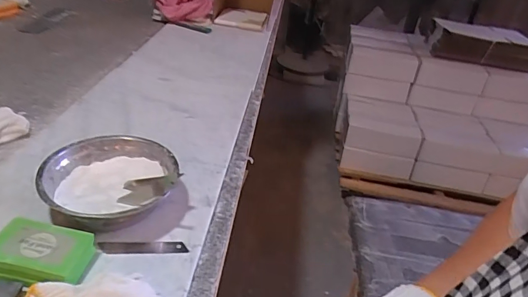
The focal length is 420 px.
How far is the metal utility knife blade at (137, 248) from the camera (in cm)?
48.5
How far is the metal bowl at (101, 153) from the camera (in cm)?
52.8
